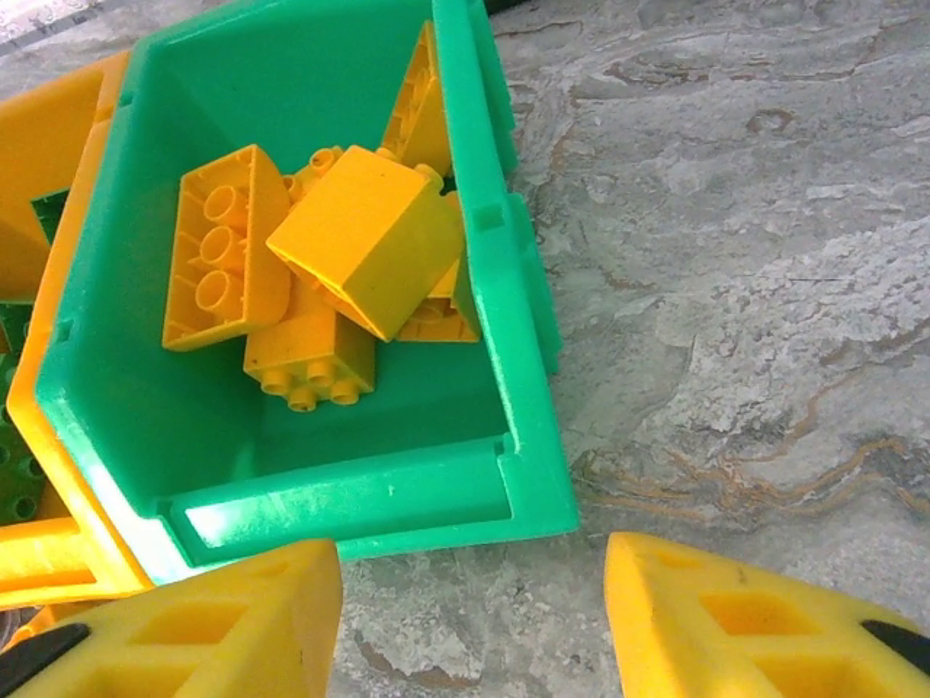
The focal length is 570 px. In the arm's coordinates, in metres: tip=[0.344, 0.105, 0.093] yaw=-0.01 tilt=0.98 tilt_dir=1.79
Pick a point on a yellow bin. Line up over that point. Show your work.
Yellow bin: at (29, 130)
Where the gripper would land: (560, 602)
Offset right in the image ≈ -0.174 m
Offset up in the image ≈ 0.165 m
Image right, in the arm's axes = (cos(yaw), sin(yaw)) = (cos(-0.01), sin(-0.01)) = (1.000, -0.010)
Image up, in the arm's axes = (-sin(yaw), cos(yaw)) = (0.010, 1.000)
Move = offset right × image right + offset up × image up = -0.174 × (1.000, -0.010) + 0.165 × (0.010, 1.000) = (-0.172, 0.167) m
Goal = tip + move = (0.344, 0.105) + (-0.172, 0.167) = (0.172, 0.272) m
Length of the move = √((-0.172)² + 0.167²) = 0.240 m
Lined up already (within 0.02 m)? 0.240 ≥ 0.02, so no
